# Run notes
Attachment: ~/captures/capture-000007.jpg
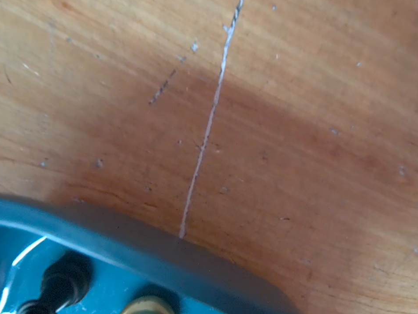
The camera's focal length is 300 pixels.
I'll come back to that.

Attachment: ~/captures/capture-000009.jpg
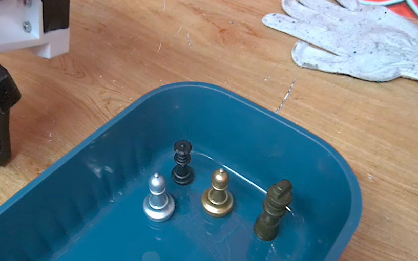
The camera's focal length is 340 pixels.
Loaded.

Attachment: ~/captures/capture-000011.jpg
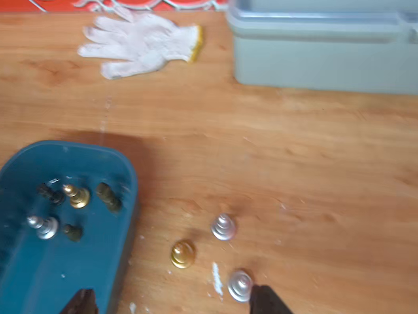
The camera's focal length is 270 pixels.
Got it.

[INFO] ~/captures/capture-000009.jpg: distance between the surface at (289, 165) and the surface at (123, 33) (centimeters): 29.3
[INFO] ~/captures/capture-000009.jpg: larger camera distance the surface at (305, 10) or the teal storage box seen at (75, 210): surface at (305, 10)
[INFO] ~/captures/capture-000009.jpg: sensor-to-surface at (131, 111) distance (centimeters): 26.2
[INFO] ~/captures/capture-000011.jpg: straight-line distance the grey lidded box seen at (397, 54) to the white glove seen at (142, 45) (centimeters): 34.5
